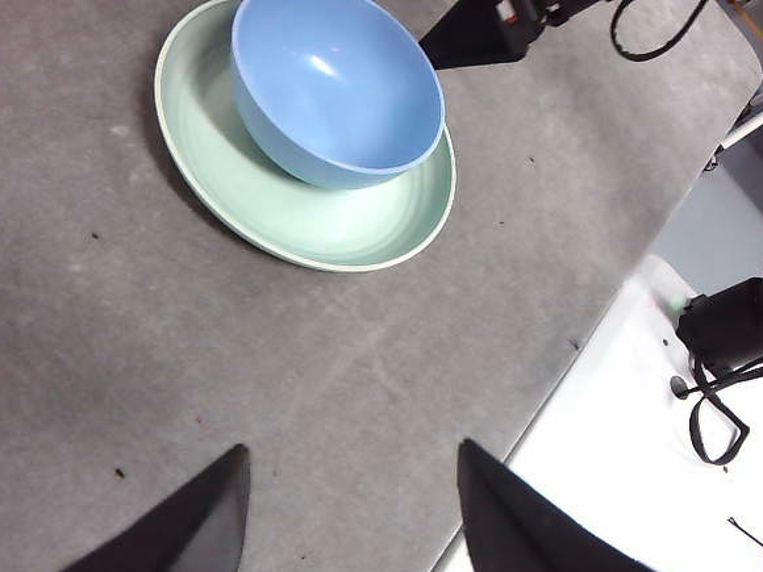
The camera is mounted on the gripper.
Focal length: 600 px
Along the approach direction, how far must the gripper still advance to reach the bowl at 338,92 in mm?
~336 millimetres.

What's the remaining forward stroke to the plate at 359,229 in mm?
~280 millimetres.

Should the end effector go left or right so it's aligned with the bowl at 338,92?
Left.

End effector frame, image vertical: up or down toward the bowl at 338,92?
Up.

